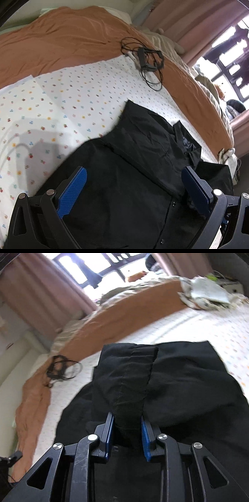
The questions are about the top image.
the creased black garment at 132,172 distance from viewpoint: 8.8 inches.
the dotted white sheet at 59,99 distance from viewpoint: 9.0 inches.
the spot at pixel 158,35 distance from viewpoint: 28.2 inches.
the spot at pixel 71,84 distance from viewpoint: 10.6 inches.
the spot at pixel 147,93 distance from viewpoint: 18.9 inches.
